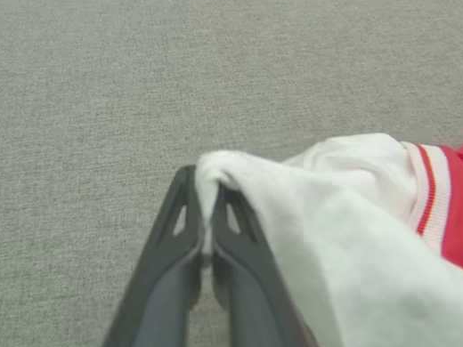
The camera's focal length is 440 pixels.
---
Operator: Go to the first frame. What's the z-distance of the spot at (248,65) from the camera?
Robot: approx. 10.2 inches
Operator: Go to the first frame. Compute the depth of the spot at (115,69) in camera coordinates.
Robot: approx. 10.0 inches
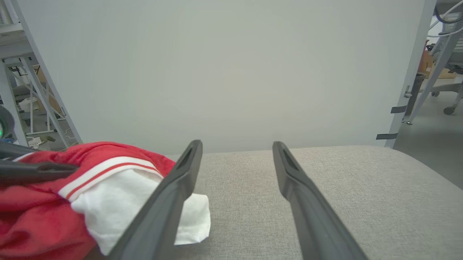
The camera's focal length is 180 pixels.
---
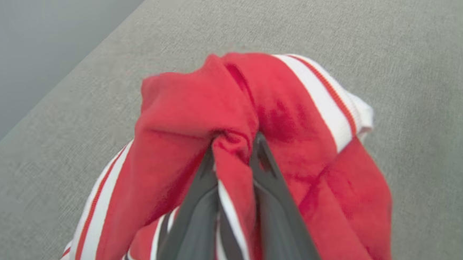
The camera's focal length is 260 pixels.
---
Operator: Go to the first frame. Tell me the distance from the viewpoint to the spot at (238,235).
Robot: approx. 3.2 inches
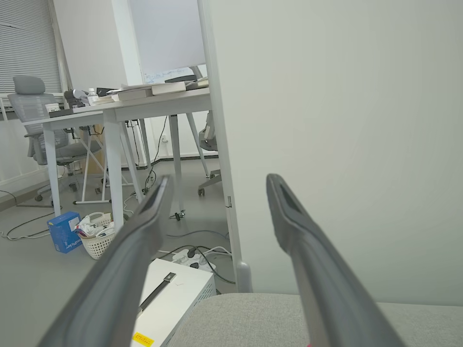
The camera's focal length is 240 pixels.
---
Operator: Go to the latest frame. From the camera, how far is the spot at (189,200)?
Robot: approx. 72.8 inches
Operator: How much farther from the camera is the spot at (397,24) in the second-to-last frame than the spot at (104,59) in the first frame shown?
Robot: 2.2 inches
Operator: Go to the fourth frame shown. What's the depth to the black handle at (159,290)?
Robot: approx. 28.4 inches
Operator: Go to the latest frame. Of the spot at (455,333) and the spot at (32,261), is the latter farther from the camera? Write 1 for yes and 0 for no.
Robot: 1
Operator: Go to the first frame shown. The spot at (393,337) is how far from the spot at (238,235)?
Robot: approx. 2.6 inches
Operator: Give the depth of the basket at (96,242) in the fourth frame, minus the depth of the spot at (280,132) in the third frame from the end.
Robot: 22.1 inches
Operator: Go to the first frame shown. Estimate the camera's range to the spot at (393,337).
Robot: approx. 4.8 inches
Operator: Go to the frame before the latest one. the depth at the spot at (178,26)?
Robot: approx. 13.1 inches
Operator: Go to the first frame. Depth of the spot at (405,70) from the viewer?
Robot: approx. 10.3 inches
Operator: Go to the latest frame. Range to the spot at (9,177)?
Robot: approx. 85.2 inches
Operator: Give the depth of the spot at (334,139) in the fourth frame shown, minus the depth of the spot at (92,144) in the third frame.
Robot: 10.9 inches
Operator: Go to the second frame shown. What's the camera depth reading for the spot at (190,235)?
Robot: approx. 7.4 inches
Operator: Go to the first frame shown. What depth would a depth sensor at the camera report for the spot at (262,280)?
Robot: approx. 2.9 inches
